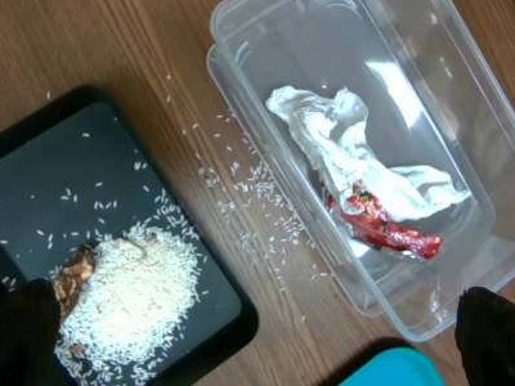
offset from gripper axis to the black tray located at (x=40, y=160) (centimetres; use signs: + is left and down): (20.0, 9.7)
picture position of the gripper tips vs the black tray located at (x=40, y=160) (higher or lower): lower
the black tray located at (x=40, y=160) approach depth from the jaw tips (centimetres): 26.6
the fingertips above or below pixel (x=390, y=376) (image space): above
